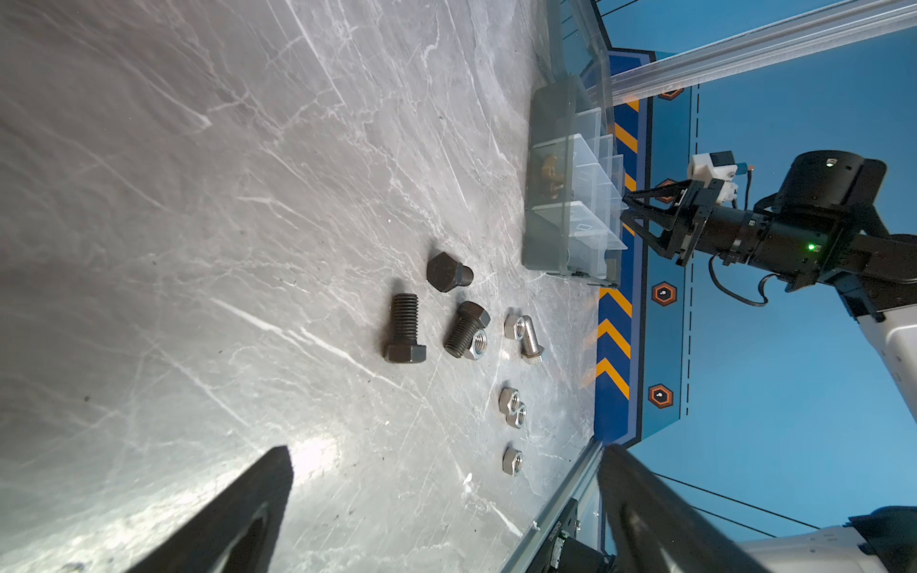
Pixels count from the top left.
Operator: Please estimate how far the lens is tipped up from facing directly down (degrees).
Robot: 54
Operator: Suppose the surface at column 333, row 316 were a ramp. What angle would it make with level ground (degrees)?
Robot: 0
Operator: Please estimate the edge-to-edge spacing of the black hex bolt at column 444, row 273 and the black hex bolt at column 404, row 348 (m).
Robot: 0.027
